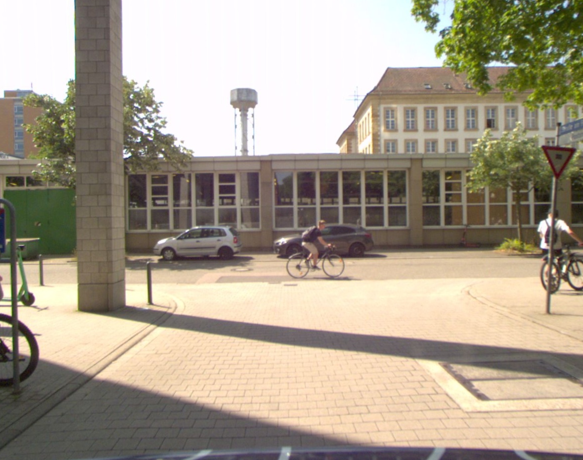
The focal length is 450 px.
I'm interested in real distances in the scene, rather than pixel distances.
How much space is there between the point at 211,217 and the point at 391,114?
4513 centimetres

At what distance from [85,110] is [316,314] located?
18.5 feet

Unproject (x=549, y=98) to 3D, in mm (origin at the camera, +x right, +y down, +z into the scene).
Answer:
(5501, -2801, 9646)

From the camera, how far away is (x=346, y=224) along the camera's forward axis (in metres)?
24.6

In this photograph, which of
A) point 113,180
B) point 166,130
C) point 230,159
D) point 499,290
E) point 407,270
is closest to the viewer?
point 113,180

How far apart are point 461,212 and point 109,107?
19893 millimetres

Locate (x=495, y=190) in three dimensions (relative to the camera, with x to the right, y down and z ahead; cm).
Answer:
(877, -170, 1942)

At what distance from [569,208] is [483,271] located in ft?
37.0

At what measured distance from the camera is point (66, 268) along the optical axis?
1817cm

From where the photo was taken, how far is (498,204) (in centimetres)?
2382

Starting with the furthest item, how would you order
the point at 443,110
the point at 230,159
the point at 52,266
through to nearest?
1. the point at 443,110
2. the point at 230,159
3. the point at 52,266

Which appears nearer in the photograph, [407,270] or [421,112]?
[407,270]

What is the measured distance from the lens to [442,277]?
1436cm

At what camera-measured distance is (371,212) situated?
23.8 m

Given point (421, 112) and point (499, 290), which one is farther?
point (421, 112)

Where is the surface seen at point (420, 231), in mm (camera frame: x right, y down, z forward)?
(6621, 89, 23273)

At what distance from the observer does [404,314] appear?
837 cm

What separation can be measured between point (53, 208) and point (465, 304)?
71.0 ft

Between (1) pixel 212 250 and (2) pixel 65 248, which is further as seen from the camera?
(2) pixel 65 248

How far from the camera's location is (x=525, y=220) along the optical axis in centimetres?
2403

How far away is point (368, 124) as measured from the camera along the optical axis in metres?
65.8

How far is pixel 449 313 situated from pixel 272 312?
329 centimetres

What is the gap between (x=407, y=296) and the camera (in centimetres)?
1084
